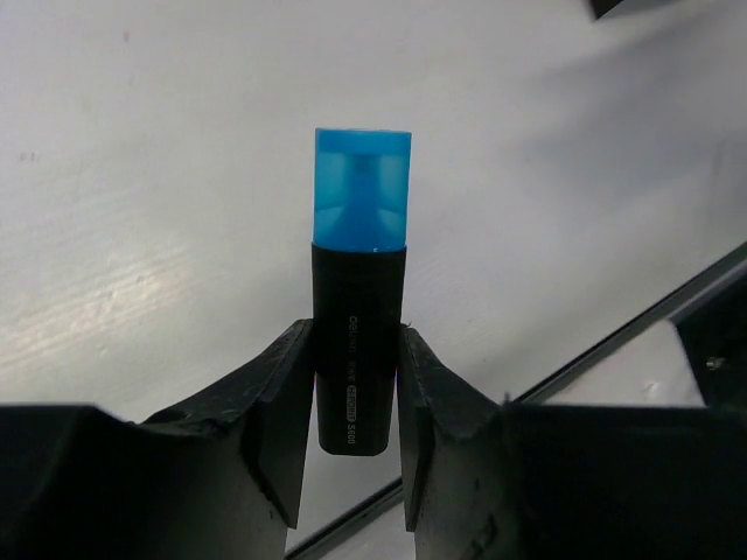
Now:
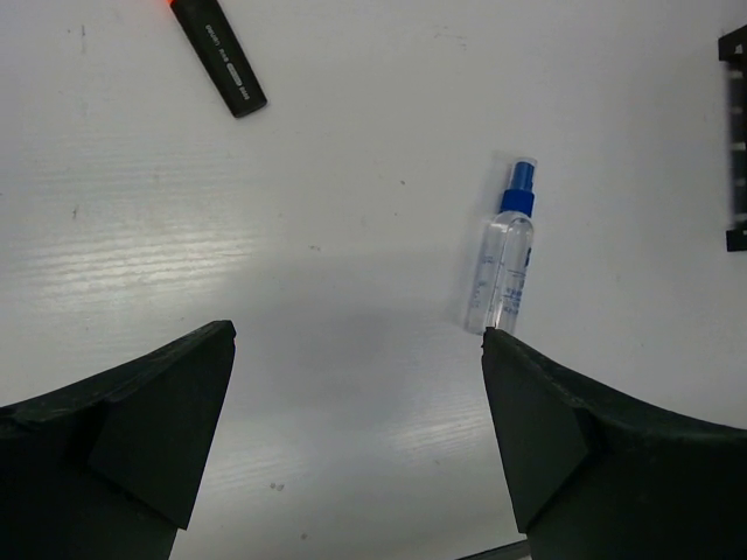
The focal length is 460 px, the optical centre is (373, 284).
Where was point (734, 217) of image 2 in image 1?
out of view
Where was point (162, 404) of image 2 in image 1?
on the gripper
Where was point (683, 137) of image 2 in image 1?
out of view
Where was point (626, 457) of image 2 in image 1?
on the gripper
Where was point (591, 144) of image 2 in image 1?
out of view
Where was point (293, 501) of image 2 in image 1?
hidden
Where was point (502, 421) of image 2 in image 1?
on the gripper
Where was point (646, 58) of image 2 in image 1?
out of view
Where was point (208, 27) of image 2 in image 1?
out of view
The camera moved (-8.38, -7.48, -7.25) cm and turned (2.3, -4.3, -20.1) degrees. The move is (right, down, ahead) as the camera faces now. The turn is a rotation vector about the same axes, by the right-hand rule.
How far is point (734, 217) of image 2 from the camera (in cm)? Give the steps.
Match in image 1: out of view, so can't triangulate
Depth by eye ≈ 40.2 cm
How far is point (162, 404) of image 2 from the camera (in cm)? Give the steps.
Match in image 1: it moves with the camera, so can't triangulate
Depth by eye ≈ 10.1 cm
